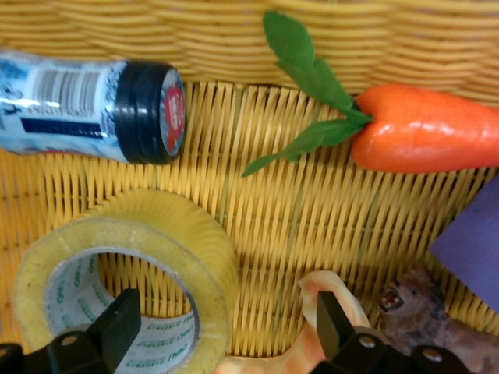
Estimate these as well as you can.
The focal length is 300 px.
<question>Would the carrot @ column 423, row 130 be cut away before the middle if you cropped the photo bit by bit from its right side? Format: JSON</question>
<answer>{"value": "yes"}</answer>
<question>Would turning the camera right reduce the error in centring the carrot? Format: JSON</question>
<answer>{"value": "yes"}</answer>
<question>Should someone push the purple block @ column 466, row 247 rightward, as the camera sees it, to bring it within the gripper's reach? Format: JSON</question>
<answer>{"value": "no"}</answer>
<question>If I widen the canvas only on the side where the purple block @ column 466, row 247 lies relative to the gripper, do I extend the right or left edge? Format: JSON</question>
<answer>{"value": "right"}</answer>
